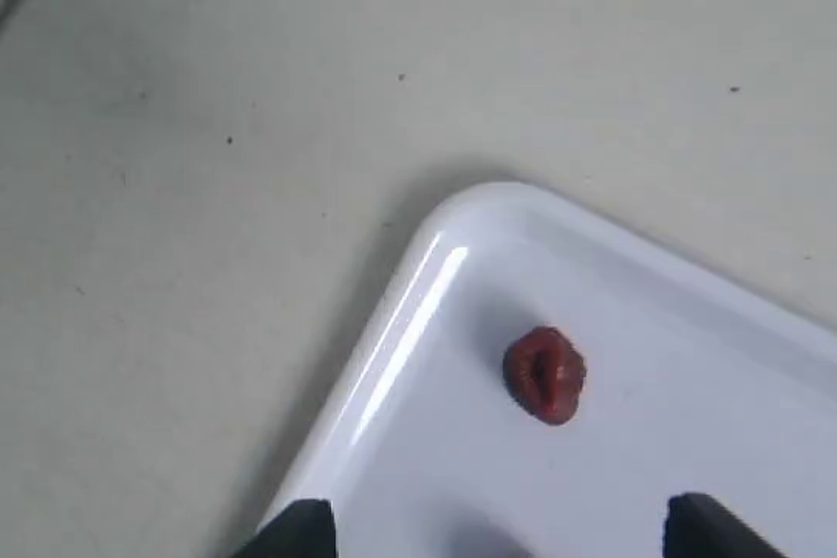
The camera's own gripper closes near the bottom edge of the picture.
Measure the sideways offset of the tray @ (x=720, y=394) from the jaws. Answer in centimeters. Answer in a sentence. I need to move sideways to line up with the tray @ (x=720, y=394), and the move is 6.5 centimeters right.
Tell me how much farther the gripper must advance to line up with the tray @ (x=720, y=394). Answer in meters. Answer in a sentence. The approach-axis offset between the TCP and the tray @ (x=720, y=394) is 0.098 meters.
